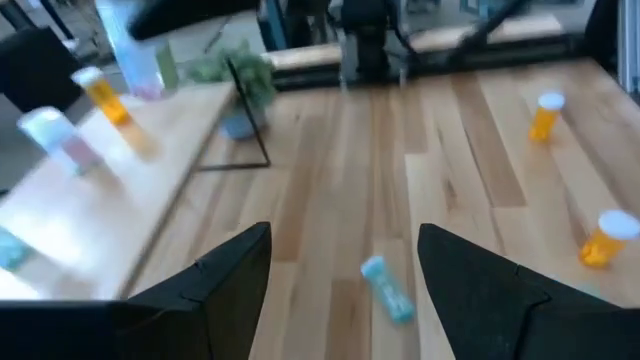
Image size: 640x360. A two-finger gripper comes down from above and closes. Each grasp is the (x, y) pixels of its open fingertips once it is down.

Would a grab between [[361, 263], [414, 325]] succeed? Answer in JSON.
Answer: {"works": true}

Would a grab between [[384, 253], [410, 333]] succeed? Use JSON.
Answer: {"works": true}

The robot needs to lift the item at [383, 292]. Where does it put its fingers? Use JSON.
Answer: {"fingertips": [[365, 258], [411, 331]]}

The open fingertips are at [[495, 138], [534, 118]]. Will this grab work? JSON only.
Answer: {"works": false, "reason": "finger_hits_object"}

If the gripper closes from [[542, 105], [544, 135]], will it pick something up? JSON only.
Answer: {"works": true}

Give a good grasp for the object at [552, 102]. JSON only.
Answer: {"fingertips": [[523, 116], [565, 123]]}

